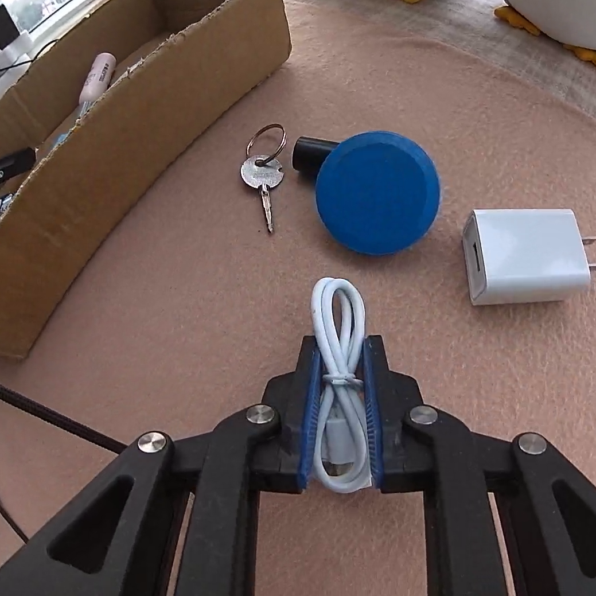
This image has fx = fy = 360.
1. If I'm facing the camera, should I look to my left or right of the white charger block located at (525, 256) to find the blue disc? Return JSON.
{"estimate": "right"}
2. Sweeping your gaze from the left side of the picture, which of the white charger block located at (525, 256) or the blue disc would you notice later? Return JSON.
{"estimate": "the white charger block"}
